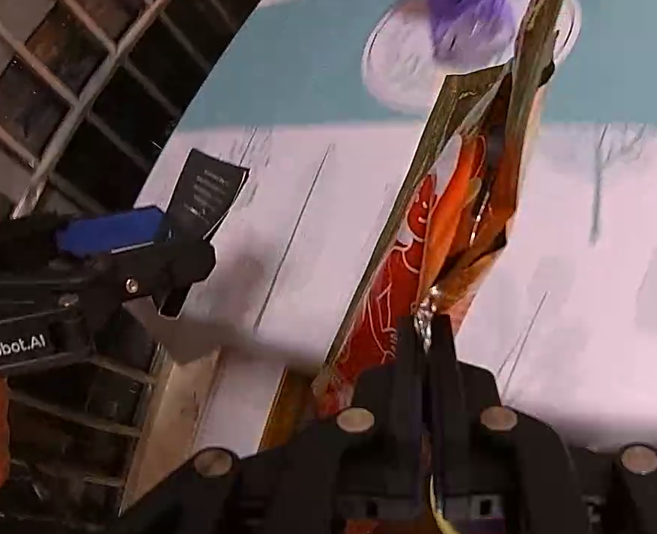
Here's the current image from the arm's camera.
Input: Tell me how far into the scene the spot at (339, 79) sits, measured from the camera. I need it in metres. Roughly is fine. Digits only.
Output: 0.39
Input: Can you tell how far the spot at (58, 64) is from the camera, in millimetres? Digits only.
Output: 588
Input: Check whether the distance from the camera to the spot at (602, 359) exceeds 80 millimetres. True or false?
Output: True.
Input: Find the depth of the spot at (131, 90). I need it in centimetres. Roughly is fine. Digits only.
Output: 70
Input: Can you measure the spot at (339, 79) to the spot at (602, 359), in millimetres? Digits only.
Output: 322
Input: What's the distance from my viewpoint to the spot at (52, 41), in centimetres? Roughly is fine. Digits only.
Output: 57
